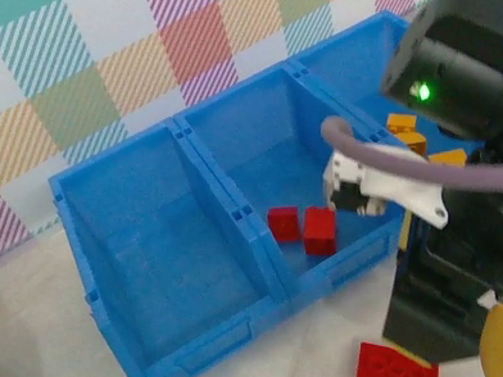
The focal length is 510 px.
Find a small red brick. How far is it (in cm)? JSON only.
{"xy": [284, 218], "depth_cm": 54.0}
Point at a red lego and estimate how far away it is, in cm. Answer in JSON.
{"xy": [383, 369], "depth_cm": 42.1}
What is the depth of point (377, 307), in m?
0.481
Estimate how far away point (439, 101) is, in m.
0.249
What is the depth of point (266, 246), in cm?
43.0
